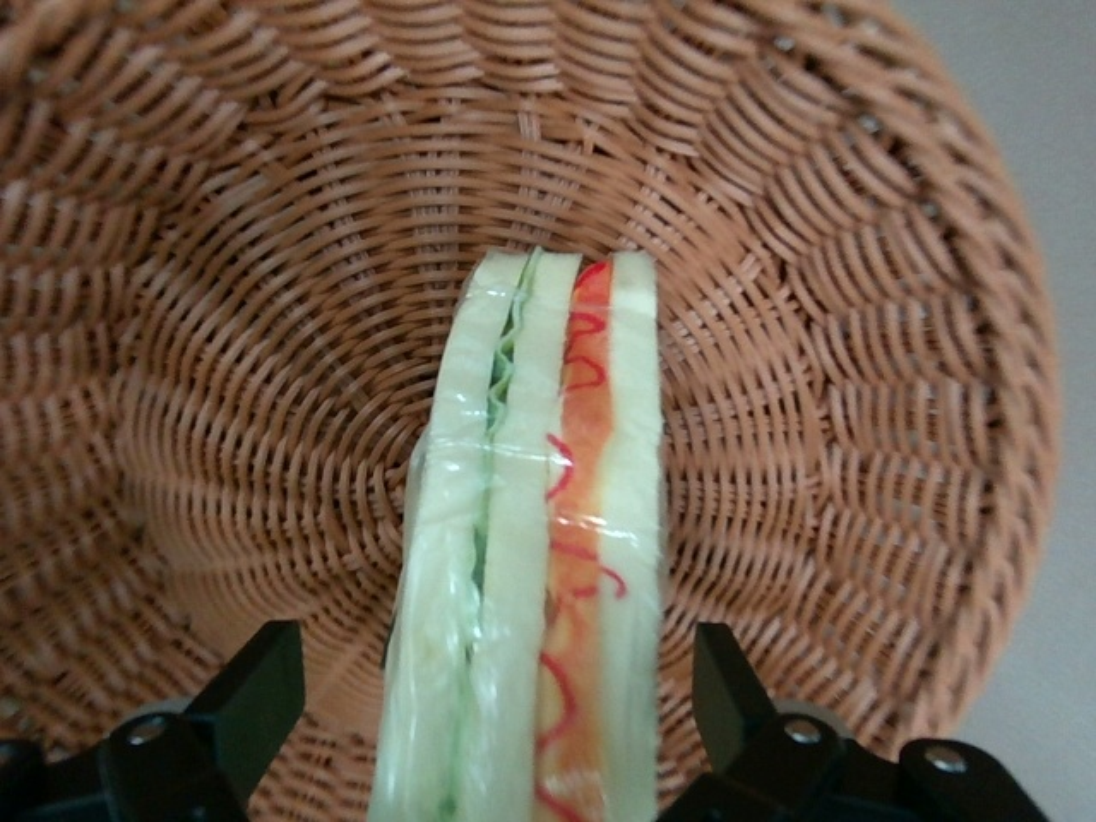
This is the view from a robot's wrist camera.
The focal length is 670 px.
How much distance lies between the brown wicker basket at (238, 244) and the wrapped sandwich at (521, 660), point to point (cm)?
13.8 cm
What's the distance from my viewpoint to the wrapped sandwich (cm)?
11.8 cm
